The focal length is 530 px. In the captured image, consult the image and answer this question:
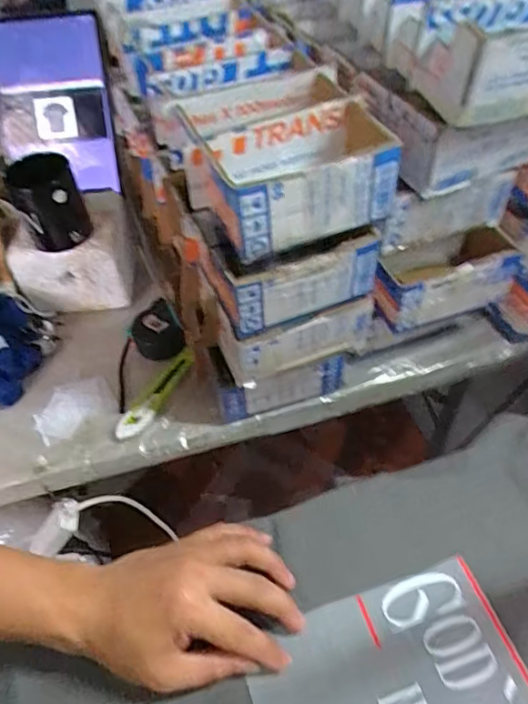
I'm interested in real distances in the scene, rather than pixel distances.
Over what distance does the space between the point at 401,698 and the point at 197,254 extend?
1.473ft

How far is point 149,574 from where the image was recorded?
370 mm

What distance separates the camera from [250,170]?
0.519m

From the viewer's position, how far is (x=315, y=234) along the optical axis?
48.0cm

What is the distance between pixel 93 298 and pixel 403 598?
0.587 metres

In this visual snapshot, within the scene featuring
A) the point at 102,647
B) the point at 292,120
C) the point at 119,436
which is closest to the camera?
the point at 102,647

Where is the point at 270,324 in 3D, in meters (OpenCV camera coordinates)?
(0.007, -0.028, 0.543)

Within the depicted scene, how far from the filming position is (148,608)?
0.343m

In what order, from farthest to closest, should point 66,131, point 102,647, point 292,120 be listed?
point 66,131 > point 292,120 > point 102,647

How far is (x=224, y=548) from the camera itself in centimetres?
39.5

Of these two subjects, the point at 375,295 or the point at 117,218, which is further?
the point at 117,218

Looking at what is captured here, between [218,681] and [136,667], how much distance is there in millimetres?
61

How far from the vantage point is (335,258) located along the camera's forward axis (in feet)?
1.645

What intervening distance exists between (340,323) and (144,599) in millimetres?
335

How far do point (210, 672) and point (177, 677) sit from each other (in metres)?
0.022

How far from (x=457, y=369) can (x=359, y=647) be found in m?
0.439

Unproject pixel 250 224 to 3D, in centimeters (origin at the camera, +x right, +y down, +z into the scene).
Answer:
(-1.1, -10.9, 45.1)

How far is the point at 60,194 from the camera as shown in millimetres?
664

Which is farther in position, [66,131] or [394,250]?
[66,131]

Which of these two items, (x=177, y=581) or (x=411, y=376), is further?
(x=411, y=376)

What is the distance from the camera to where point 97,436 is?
2.210 ft

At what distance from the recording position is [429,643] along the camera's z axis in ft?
1.250

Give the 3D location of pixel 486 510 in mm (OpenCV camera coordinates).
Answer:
(188, 134, 449)
